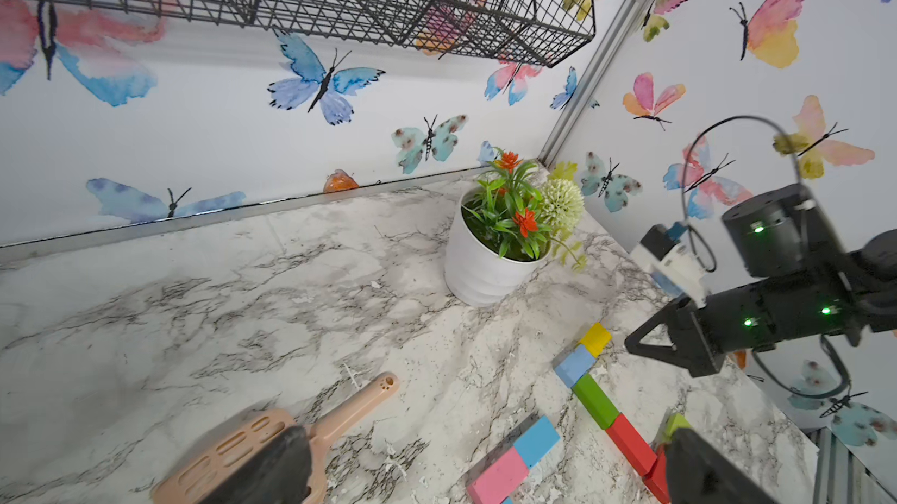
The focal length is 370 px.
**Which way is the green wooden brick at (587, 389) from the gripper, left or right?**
Right

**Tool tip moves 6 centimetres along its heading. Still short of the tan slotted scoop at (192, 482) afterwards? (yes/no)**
Yes

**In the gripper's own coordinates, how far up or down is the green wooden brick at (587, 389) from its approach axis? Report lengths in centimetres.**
29.5 centimetres down

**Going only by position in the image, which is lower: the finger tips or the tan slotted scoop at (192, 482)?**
The tan slotted scoop at (192, 482)

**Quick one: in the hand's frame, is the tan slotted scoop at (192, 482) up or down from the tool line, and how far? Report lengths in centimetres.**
18.5 centimetres down

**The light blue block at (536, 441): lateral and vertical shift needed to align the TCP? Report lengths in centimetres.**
5.6 centimetres right, 28.4 centimetres down

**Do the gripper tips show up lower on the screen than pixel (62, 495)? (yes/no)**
No

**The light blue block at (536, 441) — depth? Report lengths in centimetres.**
40.2 centimetres

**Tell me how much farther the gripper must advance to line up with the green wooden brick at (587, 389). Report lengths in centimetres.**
27.6 centimetres

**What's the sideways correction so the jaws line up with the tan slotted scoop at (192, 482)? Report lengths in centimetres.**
21.6 centimetres left

